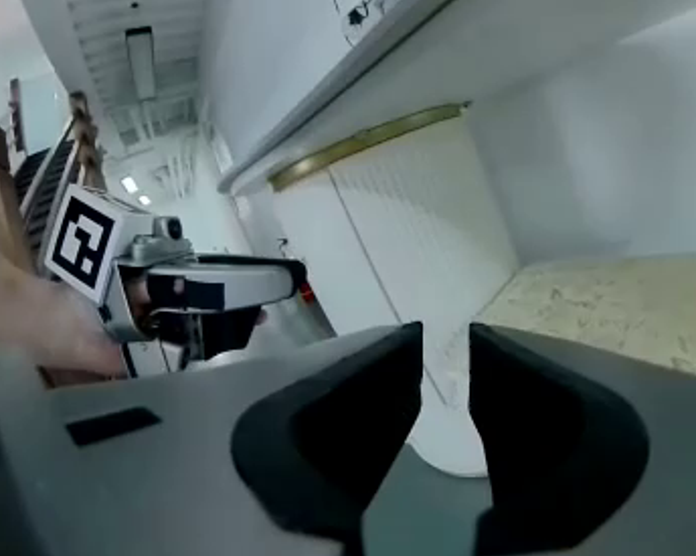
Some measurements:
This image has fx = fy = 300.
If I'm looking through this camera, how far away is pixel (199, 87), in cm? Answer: around 337.1 cm
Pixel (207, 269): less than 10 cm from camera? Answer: no
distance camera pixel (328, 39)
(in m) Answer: around 1.010 m
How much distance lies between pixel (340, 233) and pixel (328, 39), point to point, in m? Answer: around 1.047 m
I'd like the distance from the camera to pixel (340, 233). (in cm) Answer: around 44.2 cm
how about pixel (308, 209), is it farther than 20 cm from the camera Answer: yes
